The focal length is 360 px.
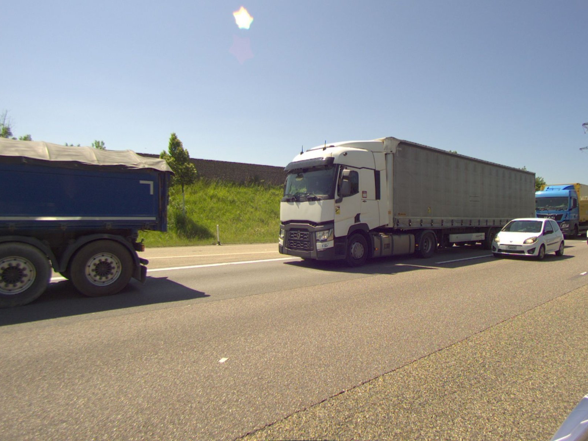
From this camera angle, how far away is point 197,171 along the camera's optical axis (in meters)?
28.4

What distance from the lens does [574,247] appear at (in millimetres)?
17561

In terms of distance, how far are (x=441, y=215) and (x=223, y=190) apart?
1823cm

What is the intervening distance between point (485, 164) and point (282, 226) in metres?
10.2

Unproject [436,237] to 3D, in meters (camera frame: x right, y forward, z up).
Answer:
(5.40, 13.66, -0.62)

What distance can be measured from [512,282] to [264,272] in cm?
592

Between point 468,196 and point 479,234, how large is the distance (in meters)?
2.02

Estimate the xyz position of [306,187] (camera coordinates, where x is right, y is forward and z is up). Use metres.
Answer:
(0.38, 10.77, 0.93)

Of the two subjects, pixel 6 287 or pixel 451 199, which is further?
pixel 451 199

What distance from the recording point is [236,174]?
30247mm

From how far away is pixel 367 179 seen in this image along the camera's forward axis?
11.1m

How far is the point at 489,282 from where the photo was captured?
814 centimetres

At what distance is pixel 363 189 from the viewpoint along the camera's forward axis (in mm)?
10909

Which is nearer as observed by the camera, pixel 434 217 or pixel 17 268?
pixel 17 268

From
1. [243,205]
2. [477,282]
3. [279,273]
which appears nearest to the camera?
[477,282]

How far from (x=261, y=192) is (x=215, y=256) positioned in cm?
1687

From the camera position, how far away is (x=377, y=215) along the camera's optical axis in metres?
11.4

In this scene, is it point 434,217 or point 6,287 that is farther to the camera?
point 434,217

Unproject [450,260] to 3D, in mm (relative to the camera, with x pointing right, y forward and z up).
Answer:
(5292, 12197, -1303)

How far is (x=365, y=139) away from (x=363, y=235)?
9.50 ft

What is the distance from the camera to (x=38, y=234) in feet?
21.5

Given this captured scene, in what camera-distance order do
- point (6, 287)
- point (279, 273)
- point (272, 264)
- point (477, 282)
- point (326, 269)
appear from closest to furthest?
point (6, 287)
point (477, 282)
point (279, 273)
point (326, 269)
point (272, 264)

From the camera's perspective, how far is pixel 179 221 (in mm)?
23108
